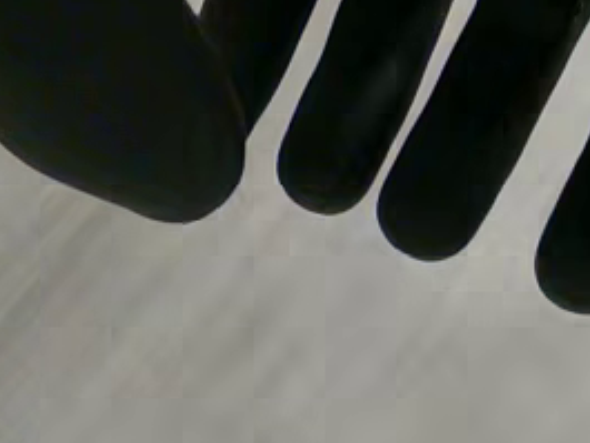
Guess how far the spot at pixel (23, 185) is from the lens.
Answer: 60.0cm
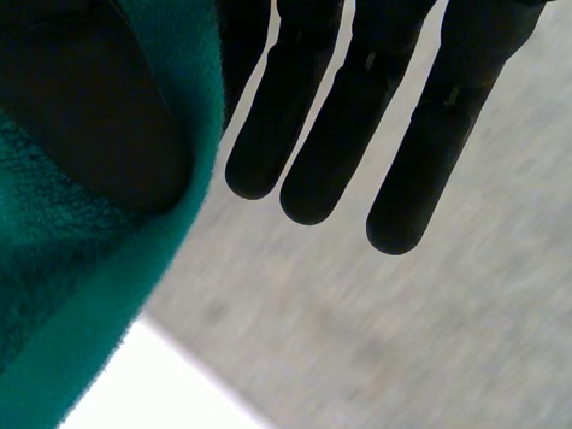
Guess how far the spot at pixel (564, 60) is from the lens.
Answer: 58.1cm
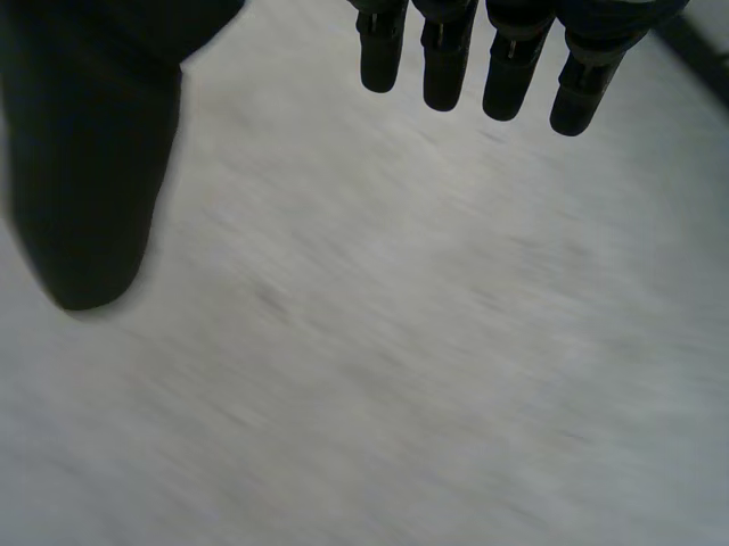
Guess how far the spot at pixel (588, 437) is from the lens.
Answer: 64.5cm
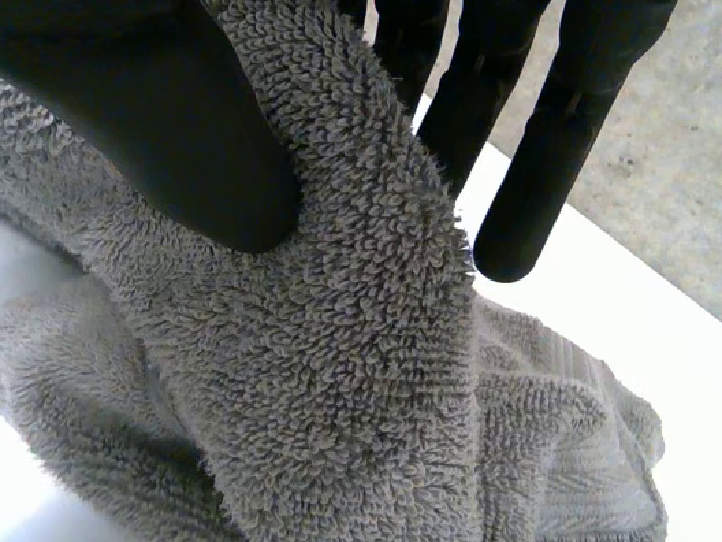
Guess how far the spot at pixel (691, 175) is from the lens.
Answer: 58.4cm
